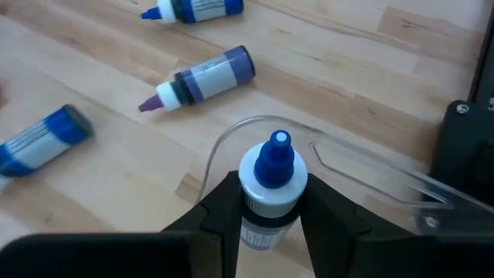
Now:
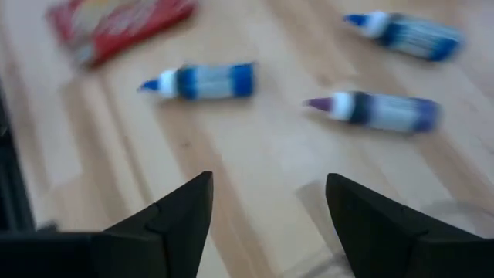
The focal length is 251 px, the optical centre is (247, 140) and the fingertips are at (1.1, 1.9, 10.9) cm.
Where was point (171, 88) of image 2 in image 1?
out of view
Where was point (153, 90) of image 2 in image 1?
out of view
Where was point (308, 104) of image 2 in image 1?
[142, 111]
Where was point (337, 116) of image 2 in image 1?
[173, 106]
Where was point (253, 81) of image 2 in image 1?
[80, 121]
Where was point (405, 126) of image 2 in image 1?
[230, 80]
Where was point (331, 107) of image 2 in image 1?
[162, 101]
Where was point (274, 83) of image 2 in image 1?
[109, 110]
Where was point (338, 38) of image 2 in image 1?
[150, 37]
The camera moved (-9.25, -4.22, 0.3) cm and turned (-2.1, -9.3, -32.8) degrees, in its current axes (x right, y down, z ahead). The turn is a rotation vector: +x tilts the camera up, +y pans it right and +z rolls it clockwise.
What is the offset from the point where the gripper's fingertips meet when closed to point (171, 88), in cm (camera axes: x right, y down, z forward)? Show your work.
Match in image 1: out of view, so can't triangulate
Estimated depth ≈ 25.1 cm
Right of the camera = (x − centre x) × depth ÷ focal length = (171 − 247) × 25.1 ÷ 251 = -7.6 cm
Down from the camera = (y − centre y) × depth ÷ focal length = (88 − 140) × 25.1 ÷ 251 = -5.2 cm
Offset = (right, down, depth) − fingertips = (-7.6, -5.2, 25.1) − (1.1, 1.9, 10.9) = (-8.7, -7.1, 14.2) cm
Would the fingertips close on that exact spot? no
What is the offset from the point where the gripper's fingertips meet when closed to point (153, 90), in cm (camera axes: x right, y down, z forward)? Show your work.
Match in image 1: out of view, so can't triangulate
Estimated depth ≈ 25.7 cm
Right of the camera = (x − centre x) × depth ÷ focal length = (153 − 247) × 25.7 ÷ 251 = -9.6 cm
Down from the camera = (y − centre y) × depth ÷ focal length = (90 − 140) × 25.7 ÷ 251 = -5.1 cm
Offset = (right, down, depth) − fingertips = (-9.6, -5.1, 25.7) − (1.1, 1.9, 10.9) = (-10.7, -7.0, 14.8) cm
Would the fingertips close on that exact spot? no
